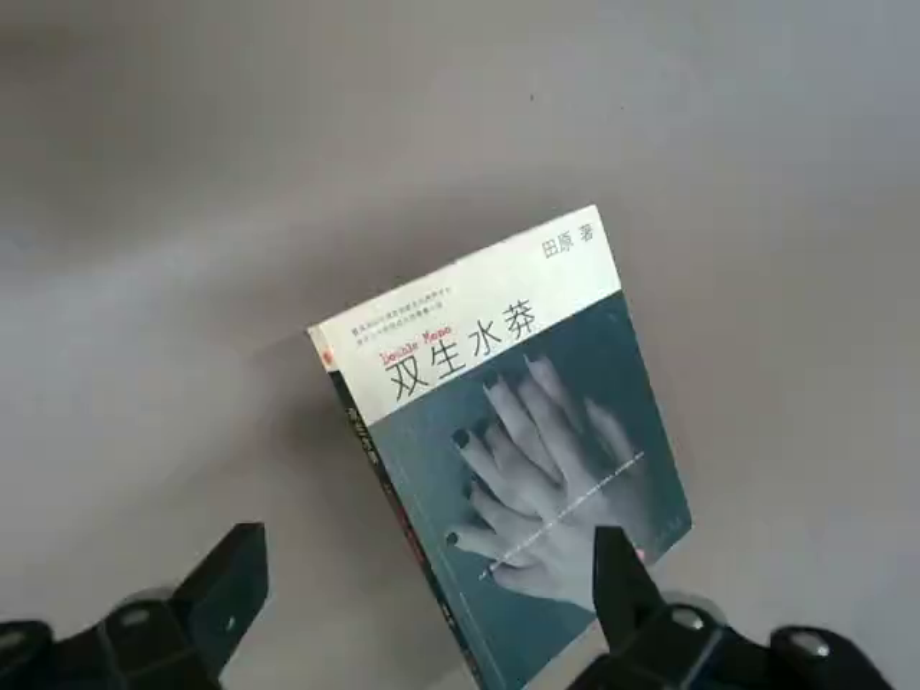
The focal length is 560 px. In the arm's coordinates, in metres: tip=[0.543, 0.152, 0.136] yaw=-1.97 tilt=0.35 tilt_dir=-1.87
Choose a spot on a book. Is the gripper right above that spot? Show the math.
Book: at (490, 380)
Spot straight below the gripper: (372, 447)
Offset right in the image ≈ 0.062 m
Offset up in the image ≈ 0.025 m
Image right, in the arm's axes = (cos(yaw), sin(yaw)) = (cos(-1.97), sin(-1.97)) = (-0.389, -0.921)
Image up, in the arm's axes = (-sin(yaw), cos(yaw)) = (0.921, -0.389)
Move = offset right × image right + offset up × image up = 0.062 × (-0.389, -0.921) + 0.025 × (0.921, -0.389) = (-0.001, -0.067) m
New position = tip + move = (0.543, 0.152) + (-0.001, -0.067) = (0.542, 0.085) m
Length of the move = √((-0.001)² + (-0.067)²) = 0.067 m
Lined up (within 0.02 m)? 0.067 ≥ 0.02, so no
